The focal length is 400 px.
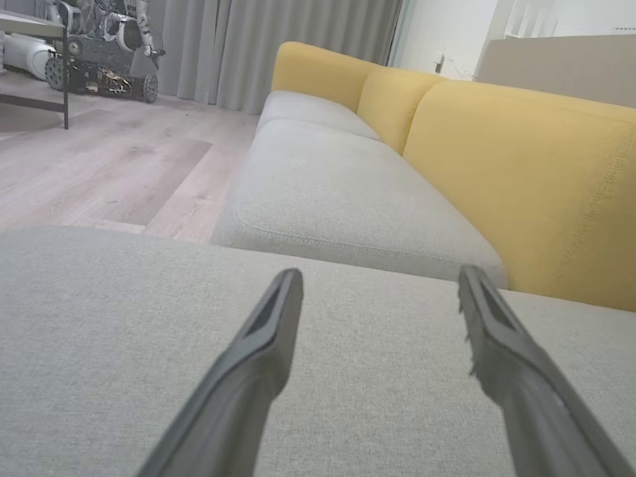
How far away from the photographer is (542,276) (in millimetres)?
714

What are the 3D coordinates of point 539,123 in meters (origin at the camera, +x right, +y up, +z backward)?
(0.483, 0.254, -0.807)

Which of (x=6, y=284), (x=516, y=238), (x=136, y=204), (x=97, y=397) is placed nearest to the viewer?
(x=97, y=397)

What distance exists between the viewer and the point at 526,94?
965 mm

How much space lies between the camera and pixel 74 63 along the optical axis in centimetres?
286.9

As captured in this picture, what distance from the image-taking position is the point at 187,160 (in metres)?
2.03

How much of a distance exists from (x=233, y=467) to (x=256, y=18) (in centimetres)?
389.6

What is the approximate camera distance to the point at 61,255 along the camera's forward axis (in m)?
0.43

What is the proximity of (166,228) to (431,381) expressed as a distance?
3.805 ft

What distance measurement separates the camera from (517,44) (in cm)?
149.6

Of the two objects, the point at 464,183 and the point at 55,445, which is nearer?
the point at 55,445

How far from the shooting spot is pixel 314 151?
1106 mm

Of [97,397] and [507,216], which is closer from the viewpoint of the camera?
[97,397]

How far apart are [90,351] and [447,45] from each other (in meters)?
2.43

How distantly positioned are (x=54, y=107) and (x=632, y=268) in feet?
7.80

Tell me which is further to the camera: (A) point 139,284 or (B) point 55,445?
(A) point 139,284

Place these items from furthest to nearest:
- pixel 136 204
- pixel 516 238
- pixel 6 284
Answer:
pixel 136 204 > pixel 516 238 > pixel 6 284

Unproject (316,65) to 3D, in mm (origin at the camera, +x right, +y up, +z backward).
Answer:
(-5, 1203, -2798)

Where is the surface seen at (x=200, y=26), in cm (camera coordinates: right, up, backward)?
(-96.2, 175.3, -342.8)

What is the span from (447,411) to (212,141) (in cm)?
240.5

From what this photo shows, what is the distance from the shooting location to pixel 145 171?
175.0 centimetres

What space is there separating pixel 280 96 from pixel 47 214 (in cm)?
151.1

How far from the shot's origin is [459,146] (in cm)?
115.0
